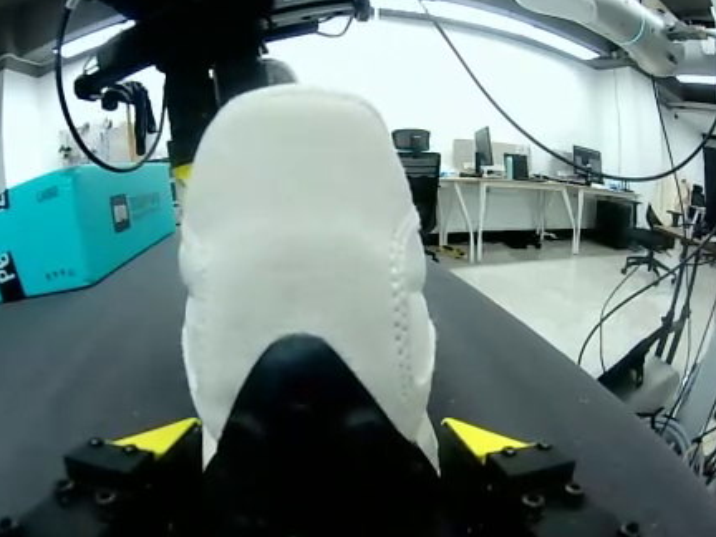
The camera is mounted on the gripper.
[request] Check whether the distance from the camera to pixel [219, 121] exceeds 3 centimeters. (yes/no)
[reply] Yes.
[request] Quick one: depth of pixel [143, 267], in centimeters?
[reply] 41.2 centimeters.
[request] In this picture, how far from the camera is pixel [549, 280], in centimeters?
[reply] 258.9 centimeters.
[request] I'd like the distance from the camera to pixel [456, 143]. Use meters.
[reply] 3.332 meters.
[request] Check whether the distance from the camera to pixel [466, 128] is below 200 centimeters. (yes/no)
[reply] No.
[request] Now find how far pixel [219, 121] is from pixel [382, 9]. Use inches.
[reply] 142.1 inches.
